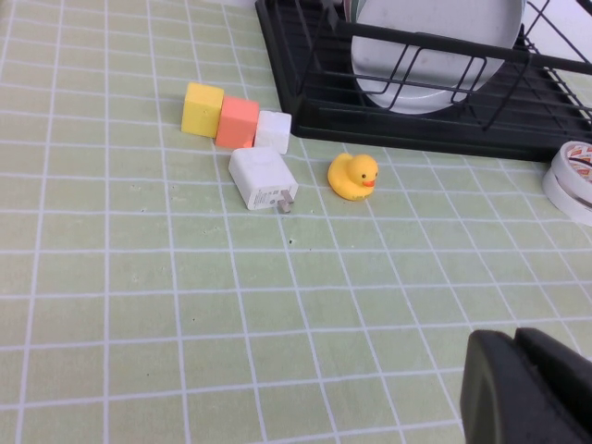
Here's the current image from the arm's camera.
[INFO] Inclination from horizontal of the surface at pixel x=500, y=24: 85 deg
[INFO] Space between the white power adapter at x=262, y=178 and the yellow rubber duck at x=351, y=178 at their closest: 4.8 cm
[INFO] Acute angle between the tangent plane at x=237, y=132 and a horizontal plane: 86 deg
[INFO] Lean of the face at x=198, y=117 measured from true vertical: 3 deg
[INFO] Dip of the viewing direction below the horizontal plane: 44 deg
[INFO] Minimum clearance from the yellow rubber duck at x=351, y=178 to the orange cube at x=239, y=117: 7.7 cm
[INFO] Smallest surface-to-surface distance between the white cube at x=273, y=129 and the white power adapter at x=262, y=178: 2.7 cm
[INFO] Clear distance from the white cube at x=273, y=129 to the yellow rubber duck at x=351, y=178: 4.5 cm
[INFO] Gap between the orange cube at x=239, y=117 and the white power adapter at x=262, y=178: 2.6 cm
